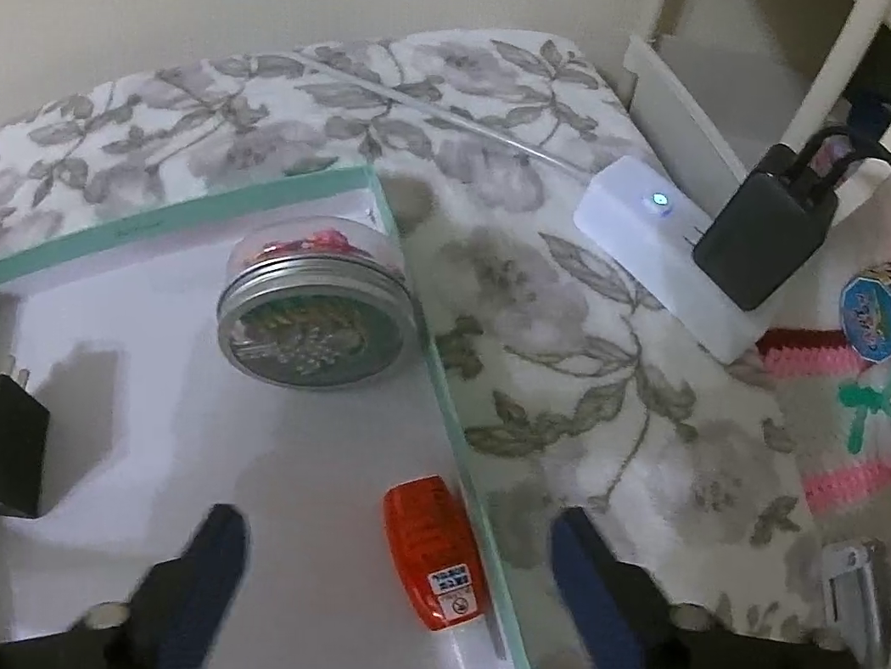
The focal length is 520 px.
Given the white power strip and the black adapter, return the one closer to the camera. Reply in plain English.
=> The white power strip and the black adapter differ in depth, and the closer of them is the black adapter.
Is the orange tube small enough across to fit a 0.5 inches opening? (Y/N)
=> N
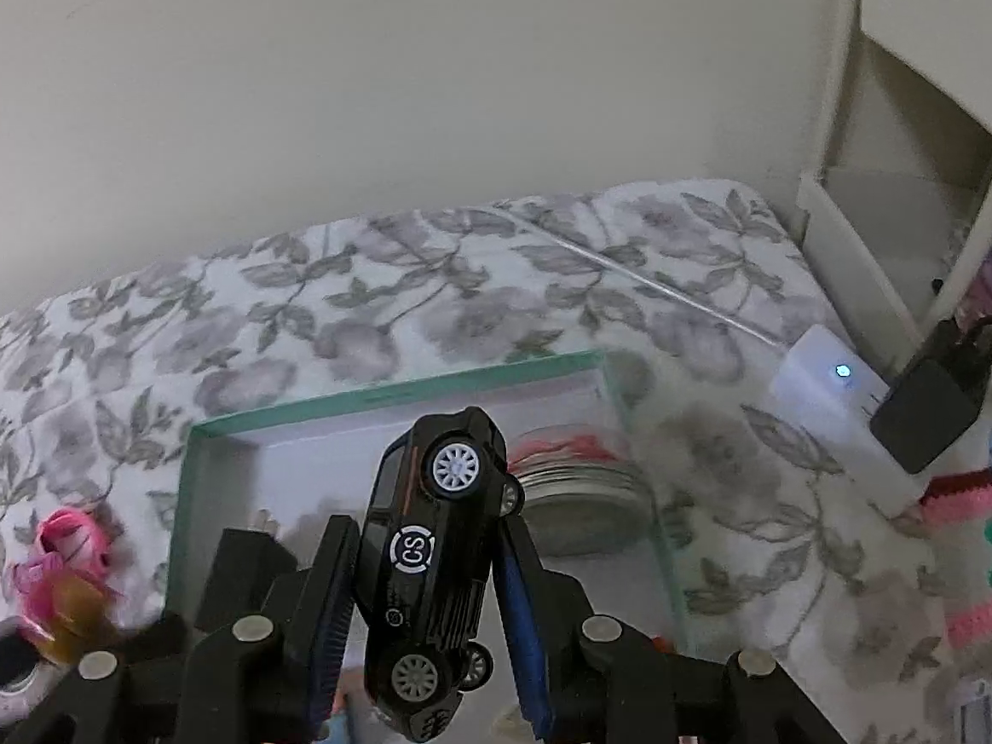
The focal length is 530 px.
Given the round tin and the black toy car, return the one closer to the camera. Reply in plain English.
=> The round tin and the black toy car differ in depth, and the closer of them is the black toy car.
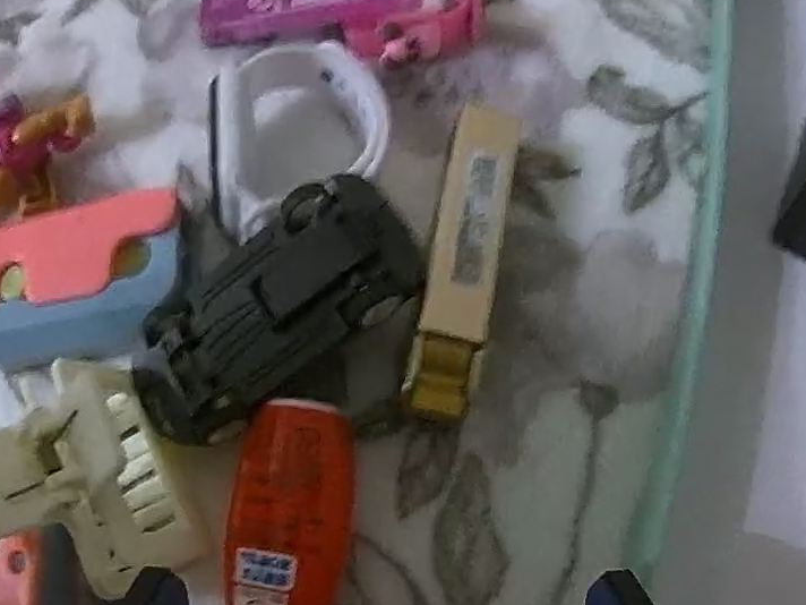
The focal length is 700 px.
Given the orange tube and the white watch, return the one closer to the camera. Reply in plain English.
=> The orange tube and the white watch differ in depth, and the closer of them is the orange tube.
